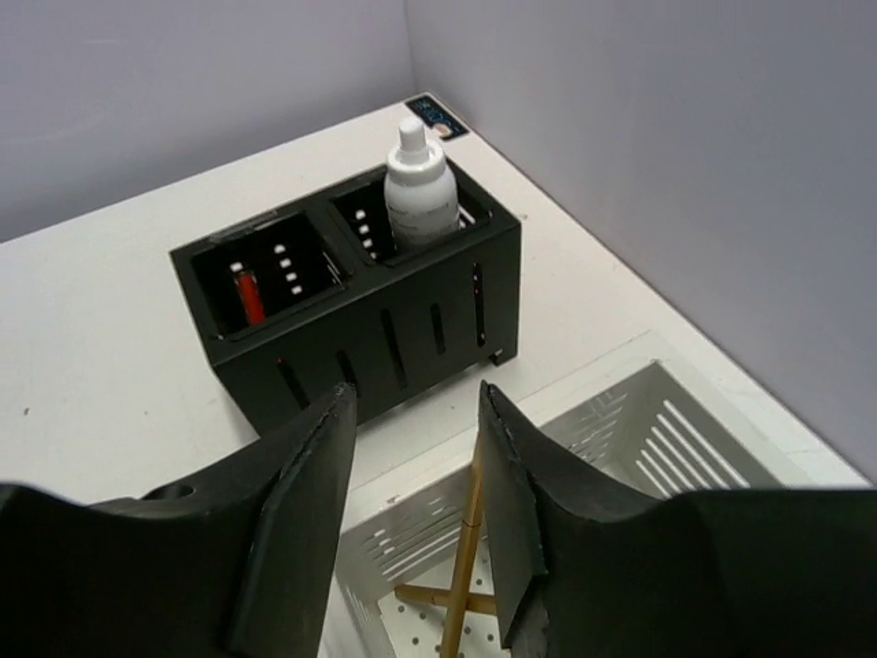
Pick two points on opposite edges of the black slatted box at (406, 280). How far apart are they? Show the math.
True size ≈ 18.7 cm
Edge pixels: (208, 361), (520, 234)
Apparent size = sqrt((520 - 208)^2 + (361 - 234)^2) = 337 px
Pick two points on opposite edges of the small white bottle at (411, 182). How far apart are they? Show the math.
True size ≈ 4.2 cm
Edge pixels: (384, 188), (454, 174)
Apparent size = sqrt((454 - 384)^2 + (188 - 174)^2) = 71 px
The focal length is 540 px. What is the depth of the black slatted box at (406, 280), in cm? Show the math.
Depth = focal length * true size / apparent size = 540 * 18.7 / 337 = 30.0 cm
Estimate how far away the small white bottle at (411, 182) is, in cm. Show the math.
Depth = focal length * true size / apparent size = 540 * 4.2 / 71 = 31.9 cm
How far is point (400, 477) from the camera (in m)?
0.219
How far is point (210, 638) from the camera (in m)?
0.062
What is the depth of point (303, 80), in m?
0.640
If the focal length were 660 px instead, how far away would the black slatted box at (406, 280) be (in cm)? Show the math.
Depth = focal length * true size / apparent size = 660 * 18.7 / 337 = 36.6 cm
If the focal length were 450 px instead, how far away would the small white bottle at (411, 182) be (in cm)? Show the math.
Depth = focal length * true size / apparent size = 450 * 4.2 / 71 = 26.6 cm
